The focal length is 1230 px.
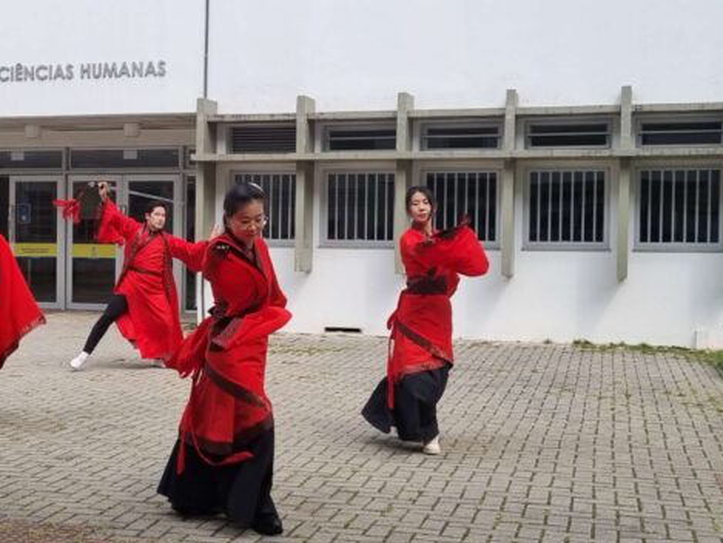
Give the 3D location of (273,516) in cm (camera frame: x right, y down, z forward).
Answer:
(-41, 115, 580)

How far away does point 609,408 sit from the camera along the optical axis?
34.5 ft

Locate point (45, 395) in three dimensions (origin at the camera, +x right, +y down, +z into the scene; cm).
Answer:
(-272, 108, 1043)

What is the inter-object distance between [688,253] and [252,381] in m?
10.3

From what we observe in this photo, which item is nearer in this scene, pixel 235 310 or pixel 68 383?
pixel 235 310

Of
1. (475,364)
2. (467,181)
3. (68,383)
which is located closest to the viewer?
(68,383)

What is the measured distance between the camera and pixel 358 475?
23.9 feet

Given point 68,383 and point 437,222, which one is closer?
point 68,383

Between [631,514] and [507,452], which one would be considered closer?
[631,514]

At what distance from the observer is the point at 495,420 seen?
9.70 metres

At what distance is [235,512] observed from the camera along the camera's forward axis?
5.78 metres

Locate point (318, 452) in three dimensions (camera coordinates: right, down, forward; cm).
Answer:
(-28, 117, 805)

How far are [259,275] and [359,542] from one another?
1333 mm

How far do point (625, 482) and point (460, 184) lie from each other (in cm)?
880

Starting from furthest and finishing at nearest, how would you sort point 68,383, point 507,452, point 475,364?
point 475,364, point 68,383, point 507,452

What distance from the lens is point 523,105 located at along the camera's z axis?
15.4 m

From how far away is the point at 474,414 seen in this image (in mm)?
9987

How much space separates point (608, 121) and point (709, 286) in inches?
89.8

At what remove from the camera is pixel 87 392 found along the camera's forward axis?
10.7m

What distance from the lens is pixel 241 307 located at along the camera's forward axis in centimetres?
598

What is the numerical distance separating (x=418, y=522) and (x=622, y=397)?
539 cm

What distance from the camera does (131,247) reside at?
1216 cm

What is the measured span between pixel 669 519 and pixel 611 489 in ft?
2.34
